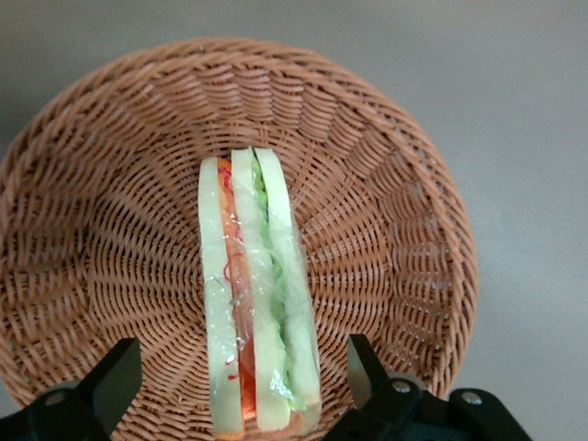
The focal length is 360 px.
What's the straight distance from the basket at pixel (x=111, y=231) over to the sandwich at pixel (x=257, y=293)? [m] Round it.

0.14 m.

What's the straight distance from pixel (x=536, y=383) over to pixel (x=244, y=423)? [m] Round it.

0.26 m.

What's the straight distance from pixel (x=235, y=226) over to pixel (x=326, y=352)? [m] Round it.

0.14 m.

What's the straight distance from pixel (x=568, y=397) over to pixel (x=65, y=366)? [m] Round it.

0.38 m.

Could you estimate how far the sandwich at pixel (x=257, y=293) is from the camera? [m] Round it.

0.16 m.

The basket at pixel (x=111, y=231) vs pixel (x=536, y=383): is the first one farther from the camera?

Nope.

